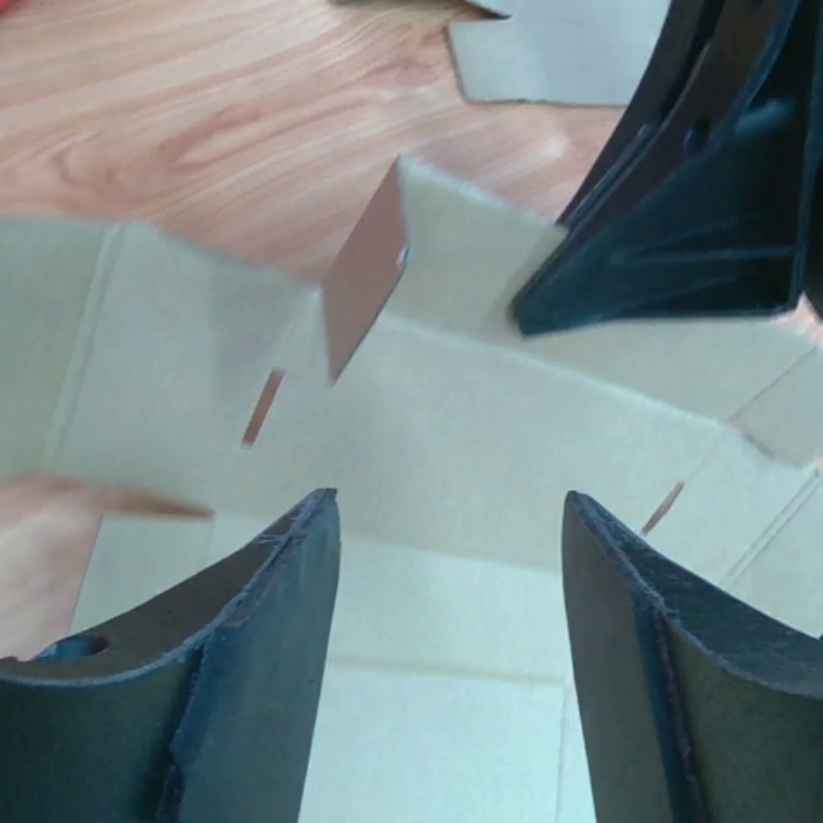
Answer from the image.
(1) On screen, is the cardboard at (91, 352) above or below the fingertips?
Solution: above
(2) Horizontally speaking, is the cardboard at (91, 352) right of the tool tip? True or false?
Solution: false
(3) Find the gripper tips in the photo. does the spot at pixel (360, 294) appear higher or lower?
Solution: higher
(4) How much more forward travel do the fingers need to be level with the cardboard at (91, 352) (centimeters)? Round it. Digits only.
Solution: 7
